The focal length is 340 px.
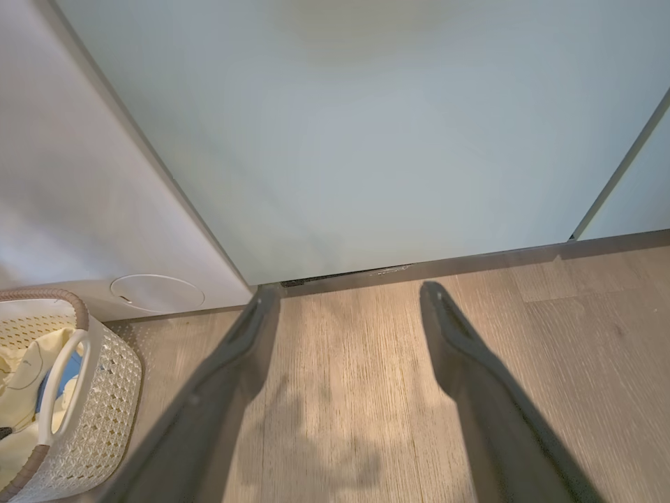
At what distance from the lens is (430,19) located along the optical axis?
194 mm

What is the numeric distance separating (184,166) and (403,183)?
183 millimetres

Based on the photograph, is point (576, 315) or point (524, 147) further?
point (576, 315)

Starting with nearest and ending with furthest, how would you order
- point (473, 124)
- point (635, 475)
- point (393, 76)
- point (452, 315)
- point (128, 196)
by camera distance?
point (452, 315), point (393, 76), point (473, 124), point (128, 196), point (635, 475)

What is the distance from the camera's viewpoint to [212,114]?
9.38 inches

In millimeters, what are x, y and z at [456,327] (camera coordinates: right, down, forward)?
(30, 19, 84)

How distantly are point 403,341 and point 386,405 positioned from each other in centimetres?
8.5

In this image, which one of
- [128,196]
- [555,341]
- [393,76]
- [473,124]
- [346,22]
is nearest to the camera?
[346,22]

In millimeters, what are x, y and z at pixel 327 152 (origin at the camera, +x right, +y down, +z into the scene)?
(-6, -78, 272)

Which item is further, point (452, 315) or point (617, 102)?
point (617, 102)

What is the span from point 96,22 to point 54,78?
0.051 metres

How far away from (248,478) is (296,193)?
32.9cm

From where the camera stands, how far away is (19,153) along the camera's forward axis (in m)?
0.253

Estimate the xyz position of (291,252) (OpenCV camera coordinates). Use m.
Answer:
(-0.048, 0.002, 0.385)

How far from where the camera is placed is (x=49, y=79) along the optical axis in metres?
0.209

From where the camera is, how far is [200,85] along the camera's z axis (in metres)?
0.220

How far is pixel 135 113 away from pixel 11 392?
0.363 metres

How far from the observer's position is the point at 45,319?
1.452 ft

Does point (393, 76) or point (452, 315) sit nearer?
point (452, 315)

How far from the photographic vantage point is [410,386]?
1.380ft

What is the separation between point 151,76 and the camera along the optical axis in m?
0.213

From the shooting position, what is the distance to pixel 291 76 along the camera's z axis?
21.8 centimetres

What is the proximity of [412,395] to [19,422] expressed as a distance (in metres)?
0.446
